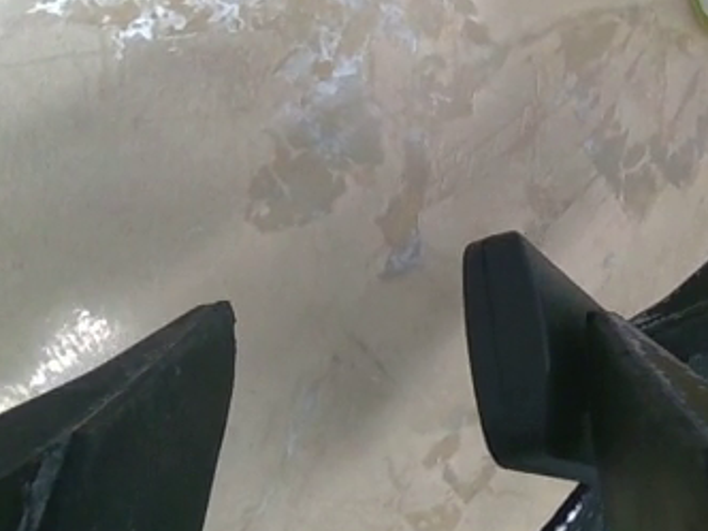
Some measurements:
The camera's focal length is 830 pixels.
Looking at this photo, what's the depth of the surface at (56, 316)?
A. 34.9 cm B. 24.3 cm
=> B.
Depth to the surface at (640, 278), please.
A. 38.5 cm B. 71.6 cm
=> A.
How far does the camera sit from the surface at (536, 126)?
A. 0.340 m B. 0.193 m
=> A.
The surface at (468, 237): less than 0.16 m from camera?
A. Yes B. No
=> B.
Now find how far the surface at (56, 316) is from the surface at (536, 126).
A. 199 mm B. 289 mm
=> A.
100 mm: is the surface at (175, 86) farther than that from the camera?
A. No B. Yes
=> B.
